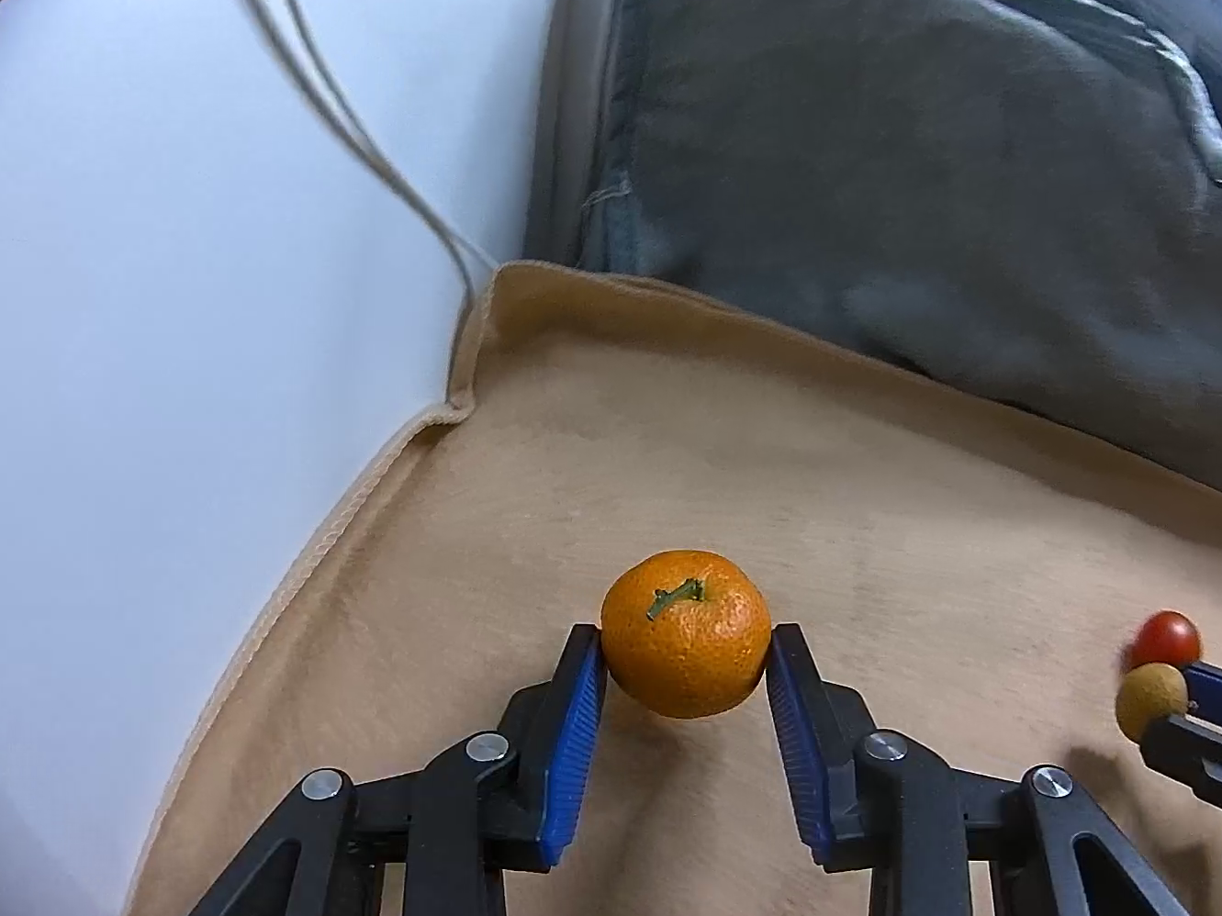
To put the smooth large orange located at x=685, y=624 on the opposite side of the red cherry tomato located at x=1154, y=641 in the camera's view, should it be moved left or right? right
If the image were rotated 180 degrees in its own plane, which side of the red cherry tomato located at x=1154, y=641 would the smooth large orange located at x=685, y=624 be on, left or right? right
